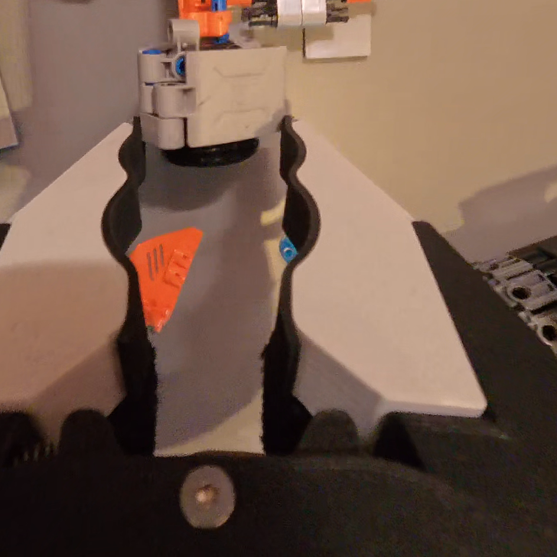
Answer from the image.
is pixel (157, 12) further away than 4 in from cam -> Yep
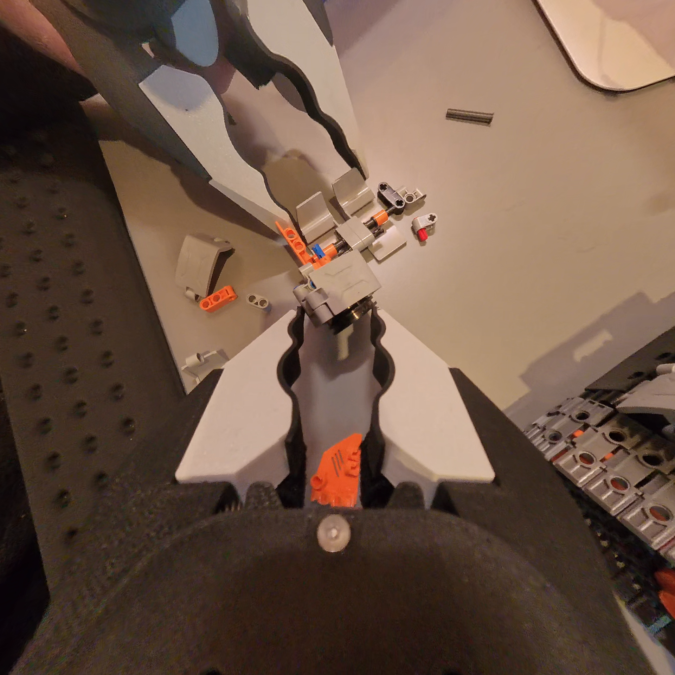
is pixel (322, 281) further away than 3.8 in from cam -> Yep
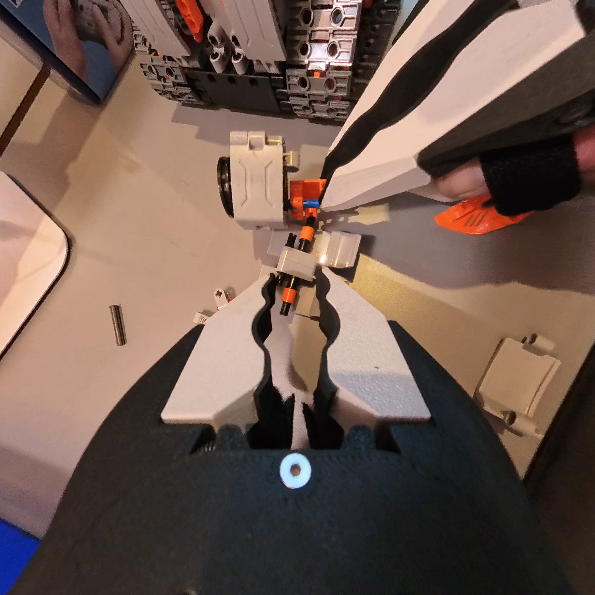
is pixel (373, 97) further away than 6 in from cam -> Nope
